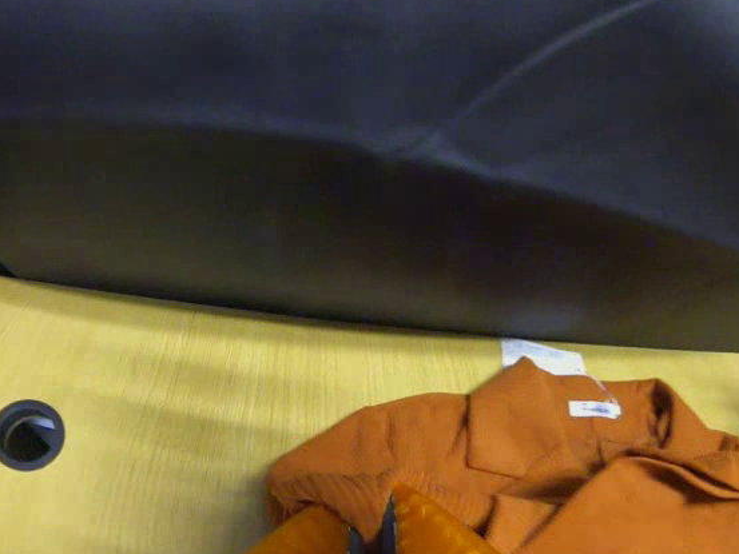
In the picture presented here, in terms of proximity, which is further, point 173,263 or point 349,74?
point 173,263

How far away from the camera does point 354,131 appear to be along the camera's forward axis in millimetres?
165

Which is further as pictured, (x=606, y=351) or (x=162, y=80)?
(x=606, y=351)

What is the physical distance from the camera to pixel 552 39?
0.139 metres

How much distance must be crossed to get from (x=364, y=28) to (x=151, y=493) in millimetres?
272

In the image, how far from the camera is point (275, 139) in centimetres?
16.4

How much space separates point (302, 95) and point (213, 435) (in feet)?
0.692

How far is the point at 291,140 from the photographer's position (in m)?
0.165

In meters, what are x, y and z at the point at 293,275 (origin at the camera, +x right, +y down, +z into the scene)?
(-0.047, -0.001, 0.260)

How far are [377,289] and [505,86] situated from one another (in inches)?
6.40

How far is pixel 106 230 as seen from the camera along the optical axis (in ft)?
0.704

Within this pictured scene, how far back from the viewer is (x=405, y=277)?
260mm

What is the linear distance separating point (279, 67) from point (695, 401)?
487 millimetres

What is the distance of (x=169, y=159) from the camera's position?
0.562 feet

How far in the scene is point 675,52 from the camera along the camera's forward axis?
13.3cm

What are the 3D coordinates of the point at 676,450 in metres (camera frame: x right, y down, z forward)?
(0.260, 0.161, 0.264)

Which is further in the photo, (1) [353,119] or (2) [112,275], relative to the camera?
(2) [112,275]
